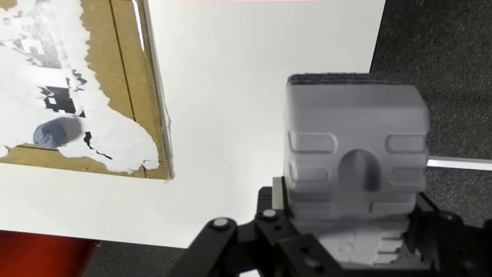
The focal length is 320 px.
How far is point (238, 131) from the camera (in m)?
0.316
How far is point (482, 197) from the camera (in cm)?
127.1
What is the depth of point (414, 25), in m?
0.936
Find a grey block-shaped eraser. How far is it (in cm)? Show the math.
Pixel: (50, 134)
Endpoints: (43, 123), (55, 148)
Size in the image = √((55 - 43)² + (148 - 123)²) = 28 px
Real size ≈ 2.5 cm
Distance = focal length × real size / size in the image = 320 × 2.5 / 28 = 28.6 cm
